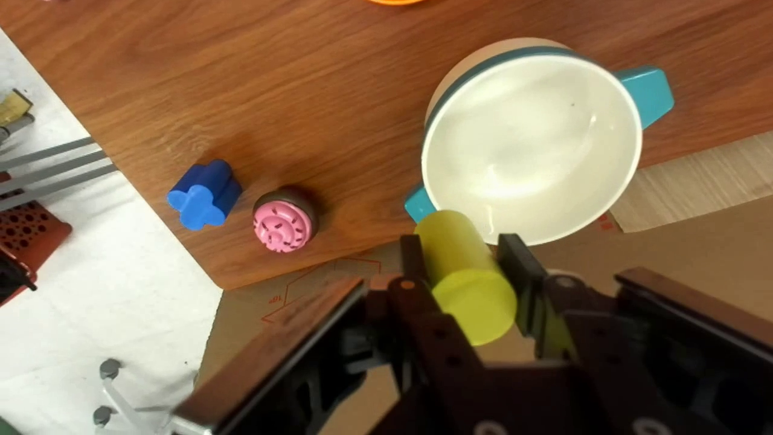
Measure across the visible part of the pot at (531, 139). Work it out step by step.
Real span ≈ 12.5 cm
Edge pixels: (424, 122), (637, 166)
Apparent span = √((637 − 424)² + (166 − 122)²) = 217 px
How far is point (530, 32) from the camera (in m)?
0.280
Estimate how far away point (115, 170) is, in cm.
113.4
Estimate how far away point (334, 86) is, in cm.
30.8
